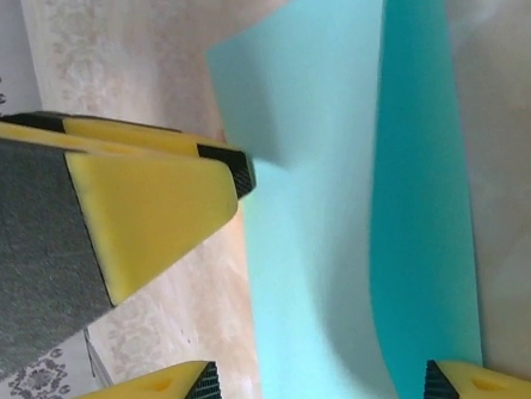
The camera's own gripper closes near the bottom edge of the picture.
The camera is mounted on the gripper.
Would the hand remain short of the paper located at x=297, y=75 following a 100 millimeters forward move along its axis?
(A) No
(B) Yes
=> A
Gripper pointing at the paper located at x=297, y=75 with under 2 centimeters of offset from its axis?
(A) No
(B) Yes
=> A
